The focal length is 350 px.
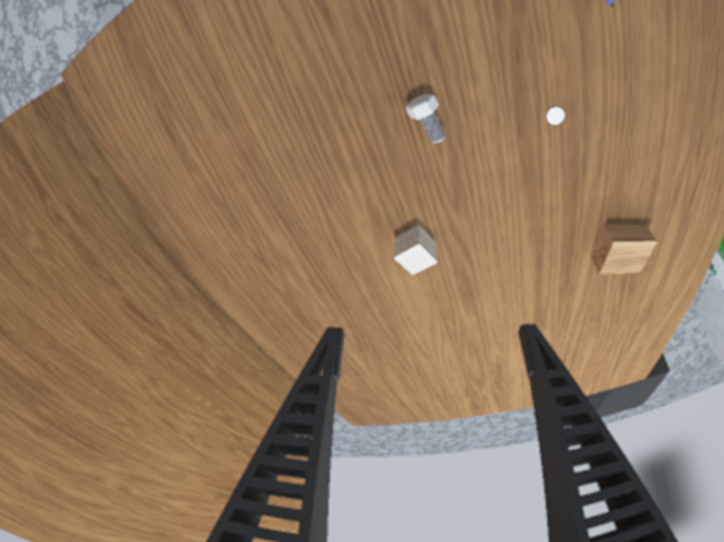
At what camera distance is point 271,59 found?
279 mm

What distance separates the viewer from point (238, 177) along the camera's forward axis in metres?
0.383

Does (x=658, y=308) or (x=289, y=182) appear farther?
(x=658, y=308)

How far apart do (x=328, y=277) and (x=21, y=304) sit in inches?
17.62

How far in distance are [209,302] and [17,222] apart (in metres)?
0.422

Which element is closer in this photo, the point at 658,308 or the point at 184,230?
the point at 184,230

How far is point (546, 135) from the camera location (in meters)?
0.300

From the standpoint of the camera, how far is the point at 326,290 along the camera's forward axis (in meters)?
0.515

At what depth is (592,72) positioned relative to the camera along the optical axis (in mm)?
240

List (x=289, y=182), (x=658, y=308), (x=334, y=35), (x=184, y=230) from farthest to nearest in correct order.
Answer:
(x=658, y=308) → (x=184, y=230) → (x=289, y=182) → (x=334, y=35)

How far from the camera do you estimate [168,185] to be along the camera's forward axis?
400 mm

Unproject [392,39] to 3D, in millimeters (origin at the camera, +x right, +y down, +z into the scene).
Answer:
(21, -202, 256)

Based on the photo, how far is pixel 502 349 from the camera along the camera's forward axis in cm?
60.0

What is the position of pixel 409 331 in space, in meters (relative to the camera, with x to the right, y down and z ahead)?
(0.078, 0.101, 0.574)

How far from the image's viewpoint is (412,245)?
1.282 ft

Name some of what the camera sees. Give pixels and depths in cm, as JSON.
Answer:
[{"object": "cube", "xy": [415, 249], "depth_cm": 38.9}, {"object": "bolt", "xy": [425, 111], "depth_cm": 28.0}, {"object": "coin", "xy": [555, 114], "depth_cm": 28.0}]

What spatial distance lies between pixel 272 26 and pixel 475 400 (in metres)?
0.840

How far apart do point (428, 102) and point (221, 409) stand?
2.178ft
